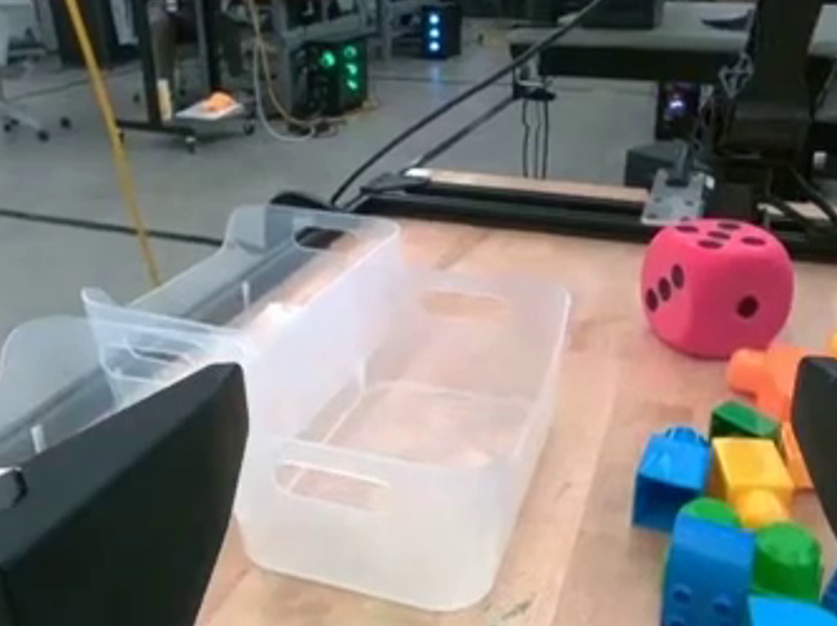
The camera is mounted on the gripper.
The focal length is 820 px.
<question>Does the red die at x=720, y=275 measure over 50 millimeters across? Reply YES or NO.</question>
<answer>YES</answer>
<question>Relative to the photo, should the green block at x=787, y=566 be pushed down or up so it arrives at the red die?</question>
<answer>up</answer>
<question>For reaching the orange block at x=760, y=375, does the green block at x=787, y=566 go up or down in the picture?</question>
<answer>up</answer>
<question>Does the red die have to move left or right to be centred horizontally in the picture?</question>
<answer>left</answer>
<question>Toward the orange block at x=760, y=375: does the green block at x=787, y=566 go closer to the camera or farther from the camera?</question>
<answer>farther</answer>
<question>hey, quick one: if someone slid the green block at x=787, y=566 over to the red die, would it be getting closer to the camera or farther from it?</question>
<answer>farther</answer>
